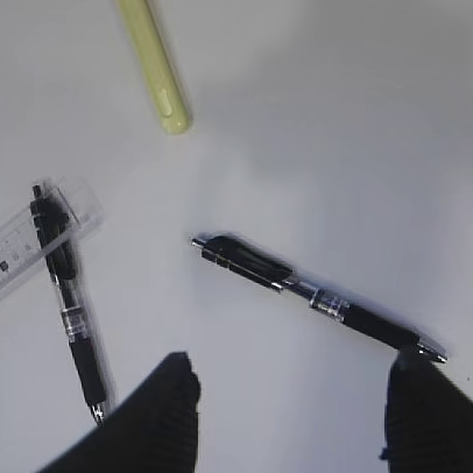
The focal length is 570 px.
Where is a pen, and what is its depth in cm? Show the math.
Pixel: (224, 251)
Endpoints: (198, 238), (445, 356)
Apparent size = √((445 - 198)² + (356 - 238)²) = 274 px
True size ≈ 14.6 cm
Depth = focal length × true size / apparent size = 570 × 14.6 / 274 = 30.4 cm
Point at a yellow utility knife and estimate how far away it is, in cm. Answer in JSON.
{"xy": [171, 108], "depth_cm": 31.4}
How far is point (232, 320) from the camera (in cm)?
31.8
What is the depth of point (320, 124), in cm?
30.1
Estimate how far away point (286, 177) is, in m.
0.307
